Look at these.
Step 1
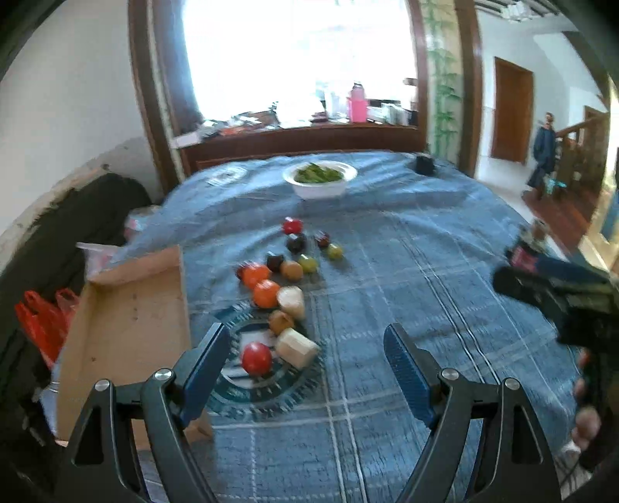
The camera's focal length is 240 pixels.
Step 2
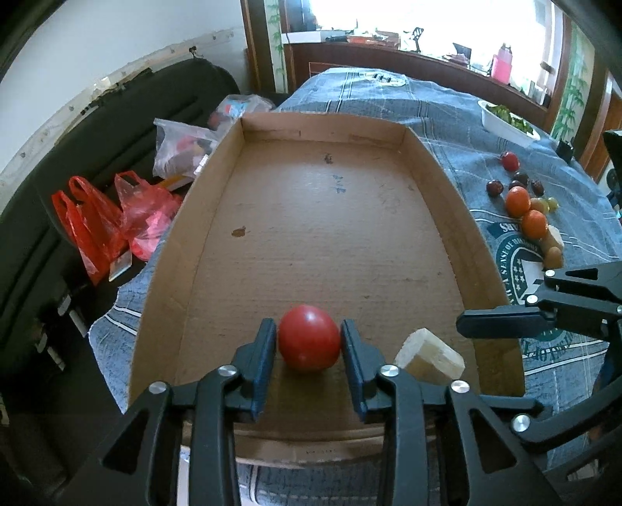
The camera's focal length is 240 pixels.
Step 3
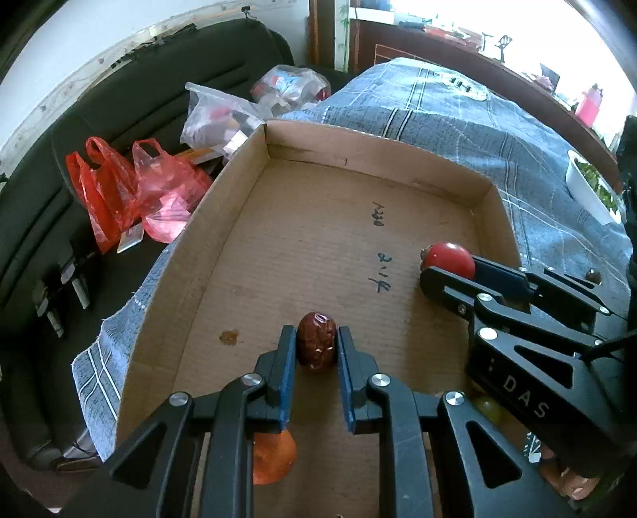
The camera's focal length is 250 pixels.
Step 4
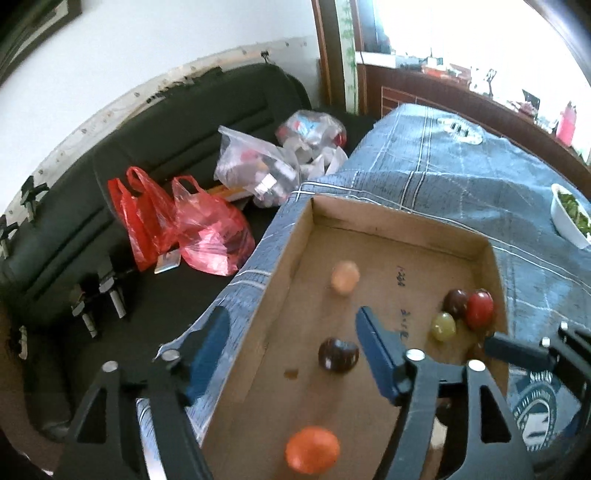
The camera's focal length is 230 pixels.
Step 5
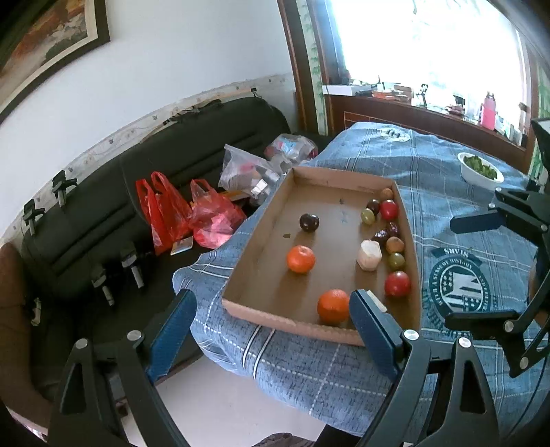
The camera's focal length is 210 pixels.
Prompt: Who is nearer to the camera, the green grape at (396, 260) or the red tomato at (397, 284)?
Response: red tomato

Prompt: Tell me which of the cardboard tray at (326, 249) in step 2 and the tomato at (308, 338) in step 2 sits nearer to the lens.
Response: tomato

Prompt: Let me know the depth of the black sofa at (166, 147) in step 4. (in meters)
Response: 0.717

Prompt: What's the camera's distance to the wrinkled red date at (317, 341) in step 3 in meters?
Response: 0.112

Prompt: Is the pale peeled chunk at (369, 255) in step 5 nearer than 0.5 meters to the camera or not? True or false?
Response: True

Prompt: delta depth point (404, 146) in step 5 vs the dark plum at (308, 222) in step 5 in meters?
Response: 0.230

